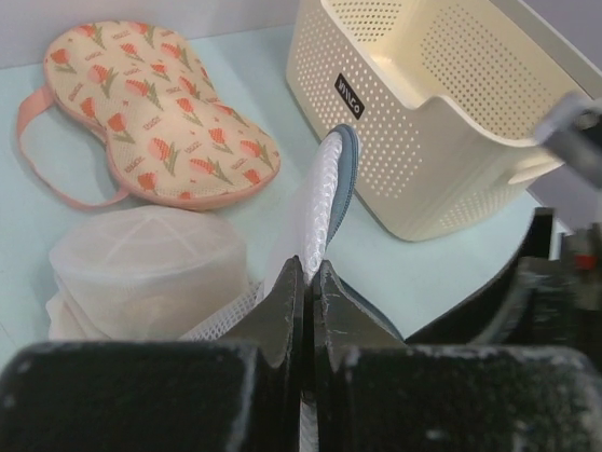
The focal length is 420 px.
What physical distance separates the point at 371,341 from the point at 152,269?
273 millimetres

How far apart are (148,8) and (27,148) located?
0.795 ft

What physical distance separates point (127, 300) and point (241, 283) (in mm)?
97

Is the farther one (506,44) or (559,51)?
(506,44)

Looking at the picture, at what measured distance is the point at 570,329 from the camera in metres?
0.14

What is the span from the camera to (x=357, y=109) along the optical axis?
474mm

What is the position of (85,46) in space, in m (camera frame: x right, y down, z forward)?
(-0.248, -0.206, 0.487)

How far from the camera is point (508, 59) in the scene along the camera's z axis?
0.56m

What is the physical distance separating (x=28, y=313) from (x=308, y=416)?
358 mm

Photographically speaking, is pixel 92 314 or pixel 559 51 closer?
pixel 92 314

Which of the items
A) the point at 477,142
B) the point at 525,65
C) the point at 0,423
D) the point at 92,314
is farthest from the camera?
the point at 525,65

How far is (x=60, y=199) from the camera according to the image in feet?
1.42

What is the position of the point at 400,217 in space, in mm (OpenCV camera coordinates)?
(116, -10, 486)

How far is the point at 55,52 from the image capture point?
478 millimetres

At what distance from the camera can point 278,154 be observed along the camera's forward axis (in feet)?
1.62

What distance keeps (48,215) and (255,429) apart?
17.89 inches

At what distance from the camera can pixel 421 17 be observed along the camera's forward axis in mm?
653

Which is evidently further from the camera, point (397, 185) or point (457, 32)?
point (457, 32)

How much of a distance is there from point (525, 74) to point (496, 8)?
4.01 inches

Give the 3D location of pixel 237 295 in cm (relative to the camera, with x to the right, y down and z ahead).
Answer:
(-5.6, 6.2, 38.0)

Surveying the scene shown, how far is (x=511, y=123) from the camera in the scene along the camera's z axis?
1.887 feet

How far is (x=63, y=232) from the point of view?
41.6 centimetres

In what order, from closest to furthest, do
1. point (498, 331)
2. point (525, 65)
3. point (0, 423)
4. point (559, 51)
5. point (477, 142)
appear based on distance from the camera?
point (0, 423), point (498, 331), point (477, 142), point (559, 51), point (525, 65)
